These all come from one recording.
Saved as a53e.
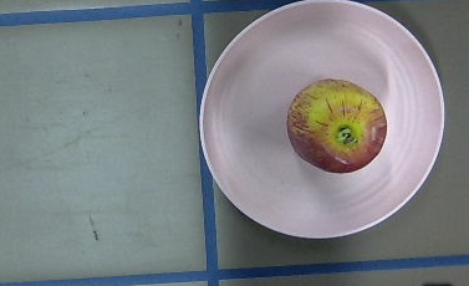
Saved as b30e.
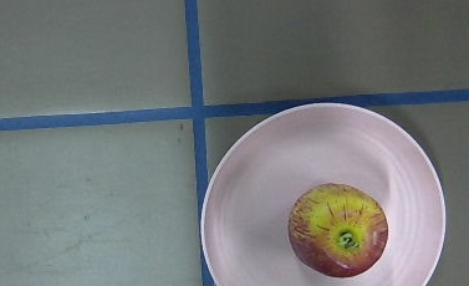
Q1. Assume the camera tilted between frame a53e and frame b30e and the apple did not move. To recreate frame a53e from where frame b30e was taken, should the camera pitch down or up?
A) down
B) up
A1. A) down

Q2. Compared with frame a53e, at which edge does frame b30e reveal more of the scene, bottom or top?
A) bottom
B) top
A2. B) top

